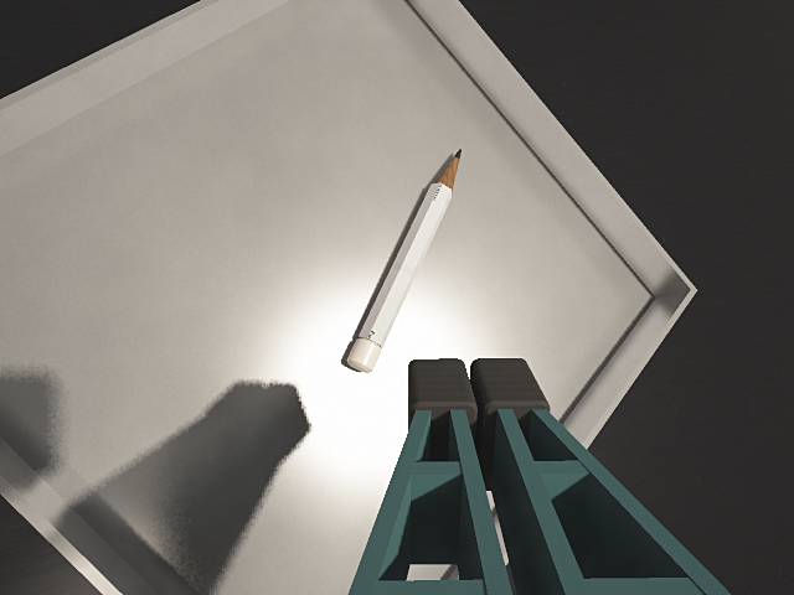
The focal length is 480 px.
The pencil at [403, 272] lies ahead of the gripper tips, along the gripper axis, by 83 millimeters.
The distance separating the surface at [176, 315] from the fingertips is 101 millimeters.
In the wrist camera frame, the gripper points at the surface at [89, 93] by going up.
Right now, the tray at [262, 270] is 95 millimeters from the gripper tips.
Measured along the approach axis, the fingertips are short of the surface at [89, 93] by 85 millimeters.
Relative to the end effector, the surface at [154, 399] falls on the left.
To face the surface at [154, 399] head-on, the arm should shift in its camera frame down.
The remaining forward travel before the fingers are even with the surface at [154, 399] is 46 millimeters.
